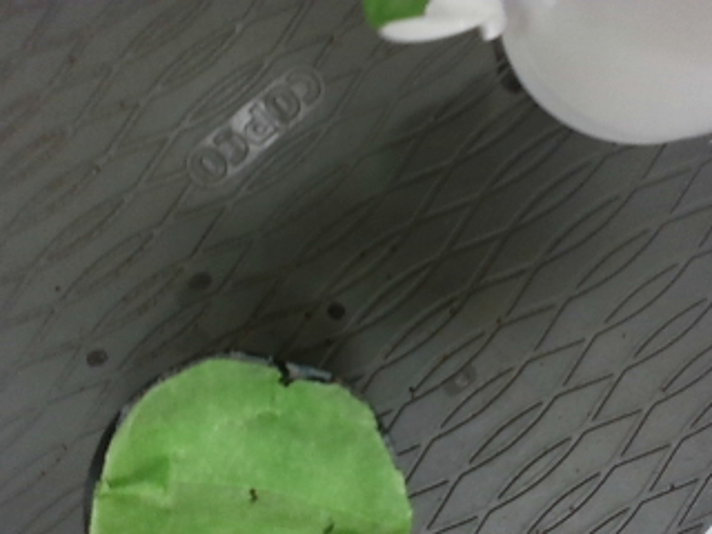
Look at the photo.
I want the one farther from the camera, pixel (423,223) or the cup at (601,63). Pixel (423,223).
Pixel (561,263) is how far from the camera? Looks like 15.5 cm.
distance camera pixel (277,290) Approximately 15.3 cm.
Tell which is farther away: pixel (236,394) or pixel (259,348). It would be pixel (259,348).
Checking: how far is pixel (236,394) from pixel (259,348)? Looks like 3.8 cm.
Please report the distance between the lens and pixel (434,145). Close to 15.5 cm.
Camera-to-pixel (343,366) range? Looks like 15.3 cm.
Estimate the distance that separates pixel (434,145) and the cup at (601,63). Somewhere around 4.1 cm.
